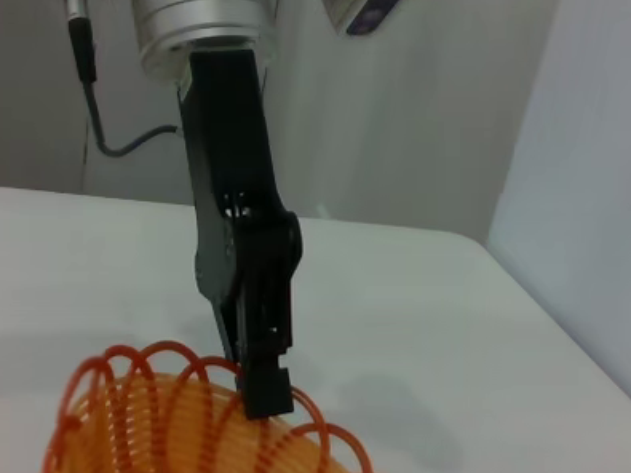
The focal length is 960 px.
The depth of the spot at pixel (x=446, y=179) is 125 cm.
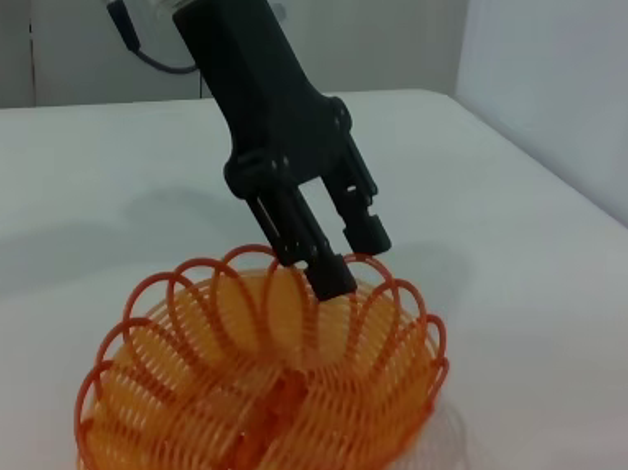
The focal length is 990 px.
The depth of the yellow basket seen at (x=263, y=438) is 43 cm.
